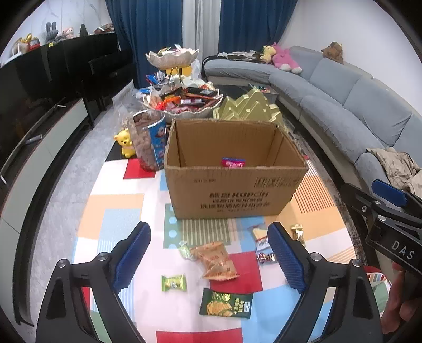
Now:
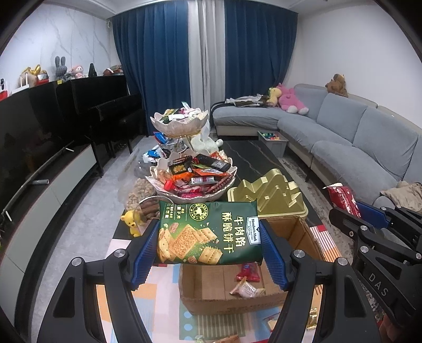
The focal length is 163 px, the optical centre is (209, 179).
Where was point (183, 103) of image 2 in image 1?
[176, 45]
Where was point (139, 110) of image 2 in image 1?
[130, 64]
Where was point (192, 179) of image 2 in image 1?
[182, 100]
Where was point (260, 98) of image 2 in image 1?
[253, 54]
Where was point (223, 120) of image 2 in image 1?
[214, 71]
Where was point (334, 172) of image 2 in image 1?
[321, 124]
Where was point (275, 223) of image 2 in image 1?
[255, 127]
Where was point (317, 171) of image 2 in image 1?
[305, 123]
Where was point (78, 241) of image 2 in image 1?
[71, 191]
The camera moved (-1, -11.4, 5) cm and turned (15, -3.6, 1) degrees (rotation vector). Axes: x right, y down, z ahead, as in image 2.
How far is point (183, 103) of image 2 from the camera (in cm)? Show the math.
Same point in image 1: (176, 45)
Lens distortion: too large to triangulate
Depth by eye ≈ 59.4 cm
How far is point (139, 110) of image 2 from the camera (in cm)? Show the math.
Same point in image 1: (130, 64)
Lens distortion: too large to triangulate
Depth by eye ≈ 204.4 cm
